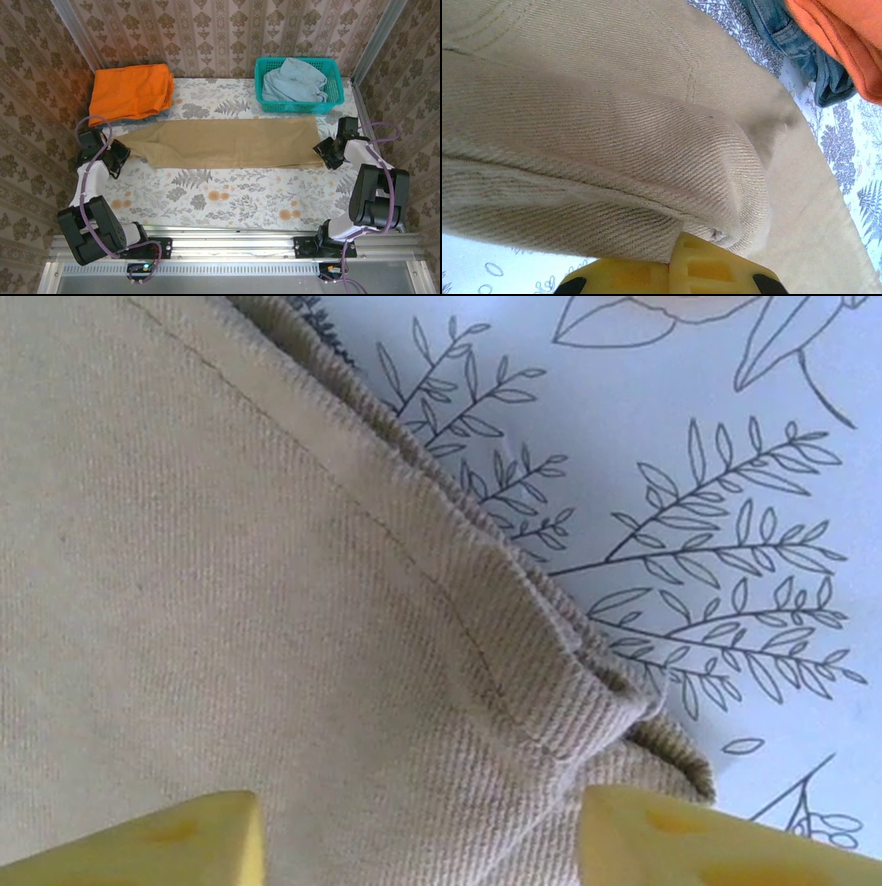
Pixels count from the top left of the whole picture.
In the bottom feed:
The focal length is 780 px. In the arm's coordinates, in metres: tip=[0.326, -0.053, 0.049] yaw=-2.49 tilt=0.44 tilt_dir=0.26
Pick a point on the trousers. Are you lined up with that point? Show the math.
Trousers: at (133, 513)
Where the gripper would land: (478, 740)
Offset right in the image ≈ -0.072 m
Offset up in the image ≈ 0.025 m
Image right, in the arm's axes = (cos(yaw), sin(yaw)) = (cos(-2.49), sin(-2.49)) = (-0.795, -0.606)
Image up, in the arm's axes = (-sin(yaw), cos(yaw)) = (0.606, -0.795)
Move = offset right × image right + offset up × image up = -0.072 × (-0.795, -0.606) + 0.025 × (0.606, -0.795) = (0.072, 0.024) m
New position = tip + move = (0.326, -0.053) + (0.072, 0.024) = (0.398, -0.029) m
Distance to move = √(0.072² + 0.024²) = 0.076 m
Lined up (within 0.02 m)? 0.076 ≥ 0.02, so no
